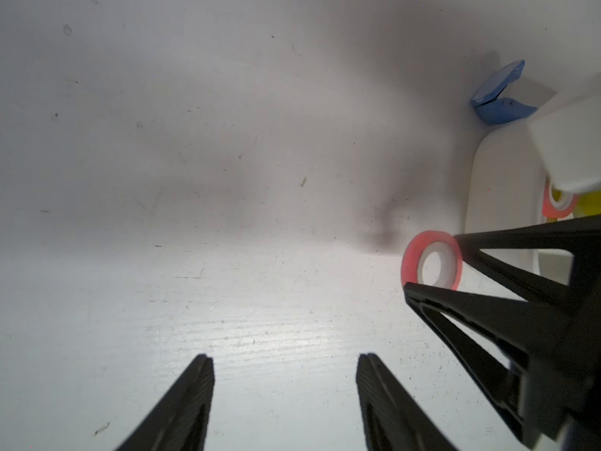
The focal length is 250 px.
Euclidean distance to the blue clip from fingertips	11.1 in
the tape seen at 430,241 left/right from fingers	3.8 in right
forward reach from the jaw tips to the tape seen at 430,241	3.4 in
